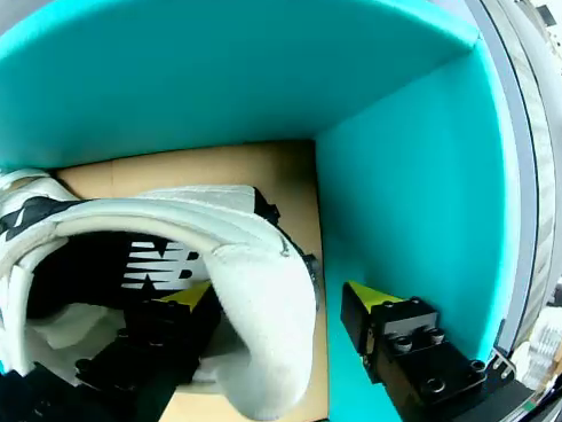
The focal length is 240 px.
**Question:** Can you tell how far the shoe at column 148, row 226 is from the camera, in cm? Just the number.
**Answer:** 6.5

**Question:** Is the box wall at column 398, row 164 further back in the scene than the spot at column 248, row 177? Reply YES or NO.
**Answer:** NO.

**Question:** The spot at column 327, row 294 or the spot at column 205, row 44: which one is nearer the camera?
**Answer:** spot at column 205, row 44

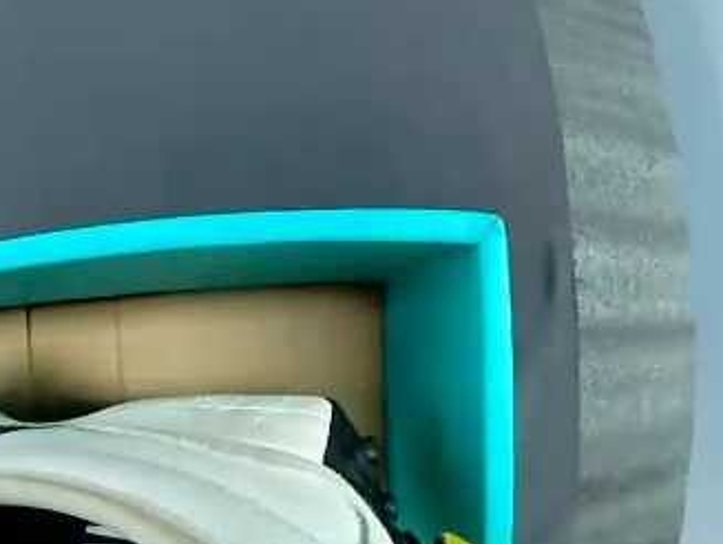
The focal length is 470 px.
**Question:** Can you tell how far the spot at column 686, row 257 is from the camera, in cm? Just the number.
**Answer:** 30.3

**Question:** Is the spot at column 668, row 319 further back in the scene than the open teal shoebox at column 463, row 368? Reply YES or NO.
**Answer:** YES.

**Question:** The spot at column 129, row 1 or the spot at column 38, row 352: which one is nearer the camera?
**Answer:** spot at column 38, row 352

